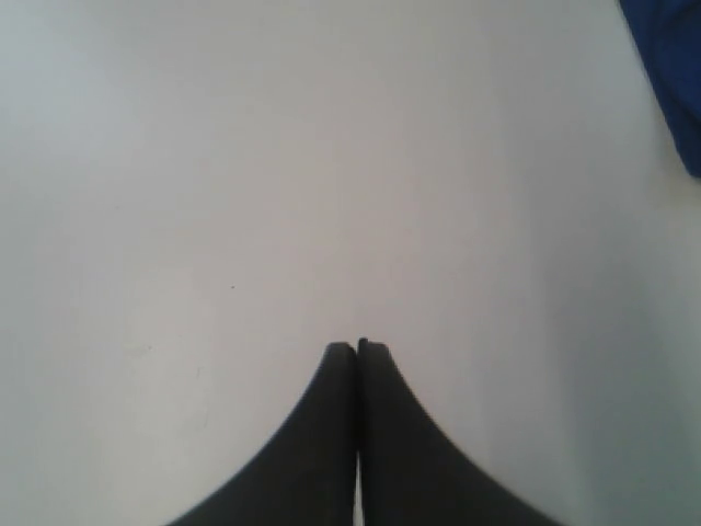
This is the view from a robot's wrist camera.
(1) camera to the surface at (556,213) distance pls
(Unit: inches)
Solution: 12.4
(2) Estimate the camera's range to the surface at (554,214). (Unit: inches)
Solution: 12.4
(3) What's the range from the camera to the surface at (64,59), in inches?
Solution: 13.6
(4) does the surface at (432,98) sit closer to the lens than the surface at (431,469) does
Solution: no
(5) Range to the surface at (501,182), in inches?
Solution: 12.6
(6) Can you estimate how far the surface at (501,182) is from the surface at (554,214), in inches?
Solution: 1.4
